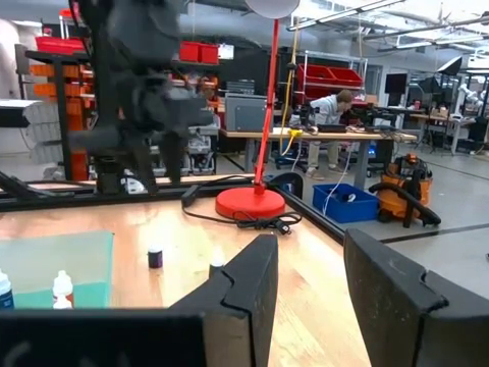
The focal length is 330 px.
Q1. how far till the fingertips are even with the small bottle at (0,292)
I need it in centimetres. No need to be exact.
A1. approximately 19 cm

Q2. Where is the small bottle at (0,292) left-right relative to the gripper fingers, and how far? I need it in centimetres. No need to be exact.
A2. left: 30 cm

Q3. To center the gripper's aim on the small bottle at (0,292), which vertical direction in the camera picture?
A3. down

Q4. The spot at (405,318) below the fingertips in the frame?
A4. yes

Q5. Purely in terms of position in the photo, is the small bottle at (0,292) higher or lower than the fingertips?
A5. lower

